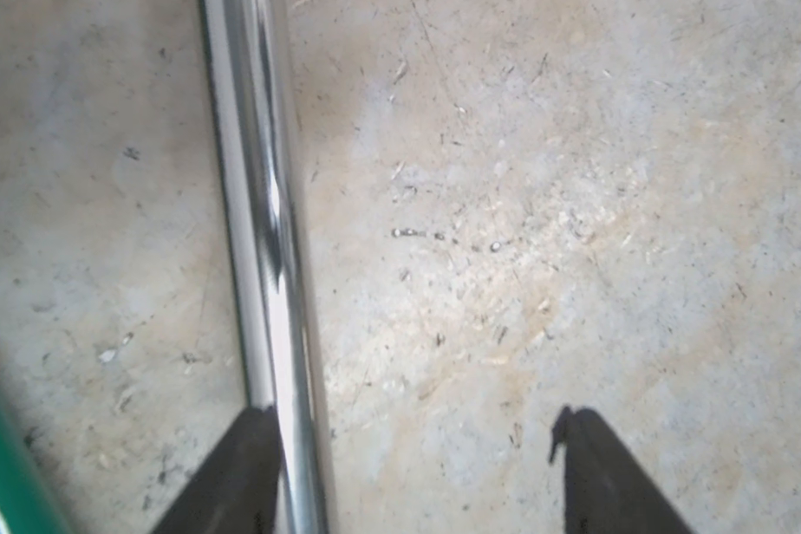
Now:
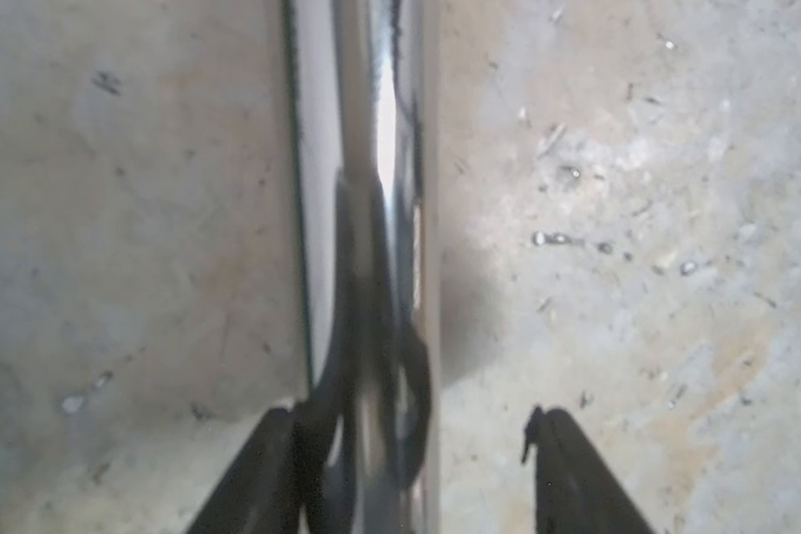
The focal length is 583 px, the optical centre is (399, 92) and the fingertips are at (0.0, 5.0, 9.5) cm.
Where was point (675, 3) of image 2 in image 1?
[462, 85]
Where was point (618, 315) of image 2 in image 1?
[454, 280]
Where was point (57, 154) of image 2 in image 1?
[103, 197]
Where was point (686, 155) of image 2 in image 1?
[482, 175]
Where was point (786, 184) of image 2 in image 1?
[550, 189]
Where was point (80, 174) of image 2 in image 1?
[115, 208]
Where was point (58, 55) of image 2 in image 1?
[104, 140]
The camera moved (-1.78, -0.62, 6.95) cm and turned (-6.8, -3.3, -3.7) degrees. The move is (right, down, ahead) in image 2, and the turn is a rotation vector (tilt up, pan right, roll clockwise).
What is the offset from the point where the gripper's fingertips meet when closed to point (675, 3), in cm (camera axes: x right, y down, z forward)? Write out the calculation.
Match in image 1: (462, 85)
Lens distortion: small
Corrected for the turn = (462, 85) rotated by (6.8, 3.3, 3.7) degrees = (499, 20)
Disparity in x = 499 - 675 = -176 px
Pixels from centre = 499 - 399 = 100 px
Depth = (focal length · move right - pixels from centre · move ahead) / disparity = (583 · (-1.78) - 100 · 6.95) / (-176) = (-1037.74 - 695) / (-176) = -1732.74 / (-176) = 9.8 cm
Right of the camera = (x - centre x) · depth / focal length = (675 - 399) · 9.8 / 583 = 4.6 cm
Down from the camera = (y - centre y) · depth / focal length = (3 - 92) · 9.8 / 583 = -1.5 cm
From the fingertips = (right, down, depth) - fingertips = (4.6, -1.5, 9.8) - (0.0, 5.0, 9.5) = (4.6, -6.5, 0.3) cm
Would the fingertips close on that exact spot? no
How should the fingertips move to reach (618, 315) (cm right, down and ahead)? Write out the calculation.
Match in image 1: (454, 280)
Lens distortion: small
Corrected for the turn = (454, 280) rotated by (6.8, 3.3, 3.7) degrees = (476, 211)
Disparity in x = 476 - 618 = -142 px
Pixels from centre = 476 - 399 = 77 px
Depth = (focal length · move right - pixels from centre · move ahead) / disparity = (583 · (-1.78) - 77 · 6.95) / (-142) = (-1037.74 - 535.15) / (-142) = -1572.89 / (-142) = 11.1 cm
Right of the camera ≈ 4.1 cm
Down from the camera ≈ 4.0 cm
From the fingertips = (right, down, depth) - fingertips = (4.1, 4.0, 11.1) - (0.0, 5.0, 9.5) = (4.1, -1.0, 1.6) cm
Would the fingertips close on that exact spot? no
